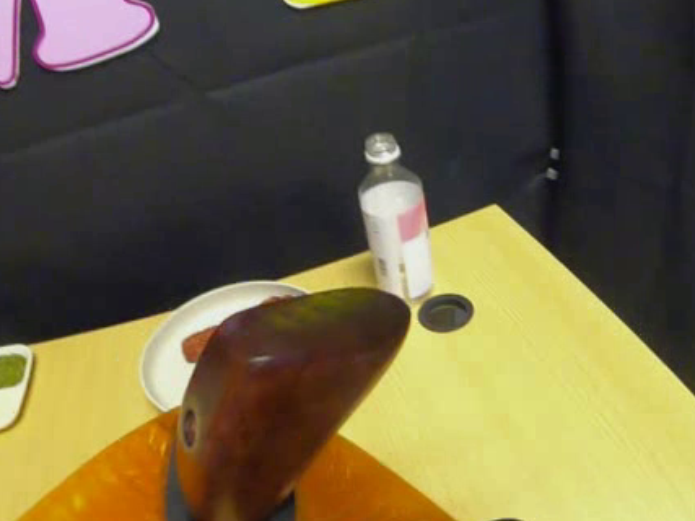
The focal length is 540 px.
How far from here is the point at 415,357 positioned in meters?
0.48

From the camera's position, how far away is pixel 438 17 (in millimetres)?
638

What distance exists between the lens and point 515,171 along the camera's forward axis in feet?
2.75

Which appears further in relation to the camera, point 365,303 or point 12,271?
point 12,271

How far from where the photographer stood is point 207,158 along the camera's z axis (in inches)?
24.39

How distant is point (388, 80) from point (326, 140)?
126 millimetres

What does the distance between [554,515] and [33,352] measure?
0.60 meters

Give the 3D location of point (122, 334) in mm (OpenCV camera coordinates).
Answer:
(-261, 108, 577)

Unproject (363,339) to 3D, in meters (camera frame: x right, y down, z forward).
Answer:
(0.003, 0.013, 0.075)

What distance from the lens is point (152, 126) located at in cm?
57.0

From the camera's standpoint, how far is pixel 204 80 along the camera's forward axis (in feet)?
1.85

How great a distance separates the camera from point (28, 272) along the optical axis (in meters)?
0.61

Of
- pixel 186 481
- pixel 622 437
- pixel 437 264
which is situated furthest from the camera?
pixel 437 264

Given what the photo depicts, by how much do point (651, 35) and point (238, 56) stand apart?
593 millimetres

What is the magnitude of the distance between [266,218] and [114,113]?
25.8 centimetres

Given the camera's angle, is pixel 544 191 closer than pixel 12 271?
No

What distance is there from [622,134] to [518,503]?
25.36 inches

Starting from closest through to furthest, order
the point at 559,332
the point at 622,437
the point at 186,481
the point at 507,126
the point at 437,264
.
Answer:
1. the point at 186,481
2. the point at 622,437
3. the point at 559,332
4. the point at 437,264
5. the point at 507,126

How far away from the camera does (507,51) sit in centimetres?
71.2

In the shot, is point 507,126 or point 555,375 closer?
point 555,375

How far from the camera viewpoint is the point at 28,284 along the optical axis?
62.3 centimetres

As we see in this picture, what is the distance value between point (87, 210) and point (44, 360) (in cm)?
22.5

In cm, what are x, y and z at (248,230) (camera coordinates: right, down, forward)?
(-13.4, -4.5, 69.7)
